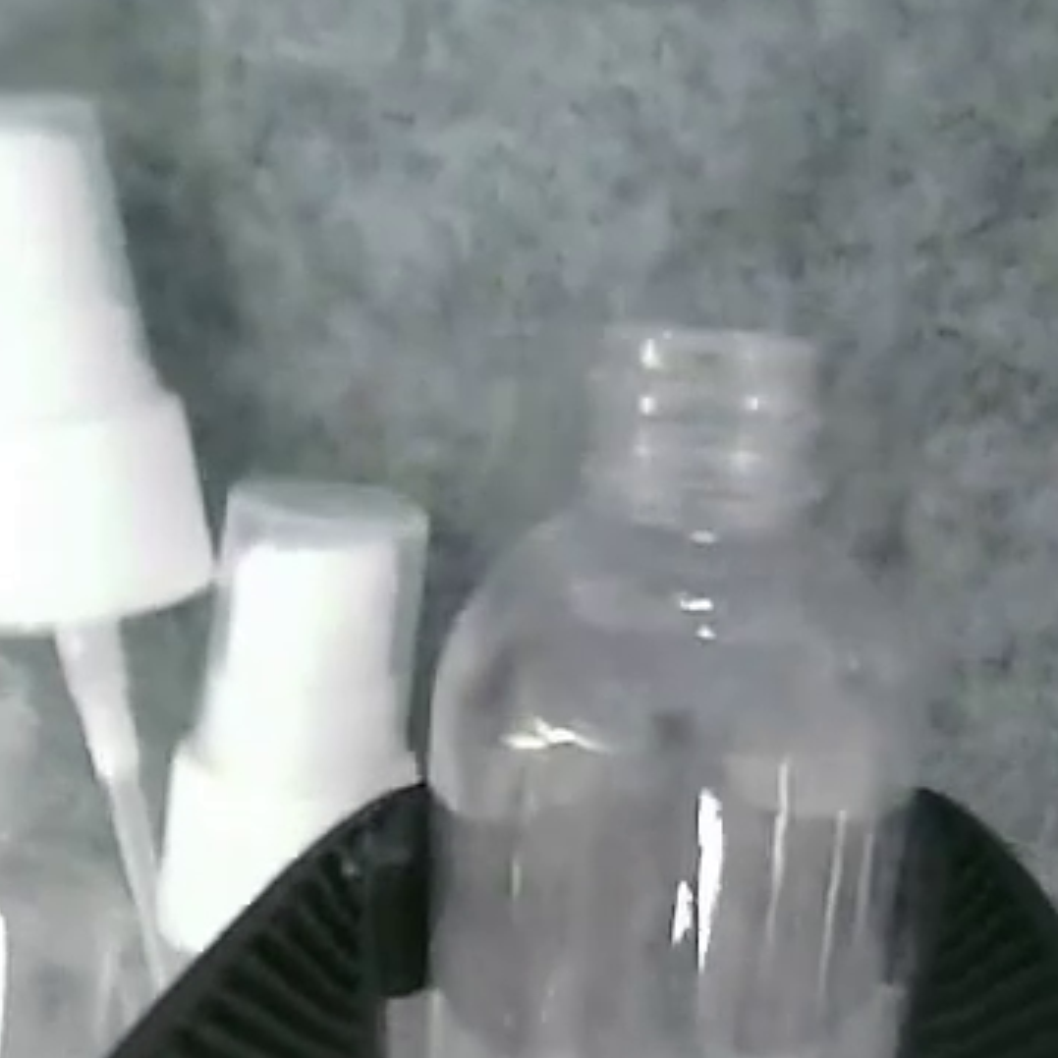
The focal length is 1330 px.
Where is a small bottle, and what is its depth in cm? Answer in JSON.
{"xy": [299, 738], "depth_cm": 12.0}
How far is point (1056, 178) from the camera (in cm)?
12.4
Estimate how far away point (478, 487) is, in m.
0.13
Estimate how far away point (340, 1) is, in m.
0.12
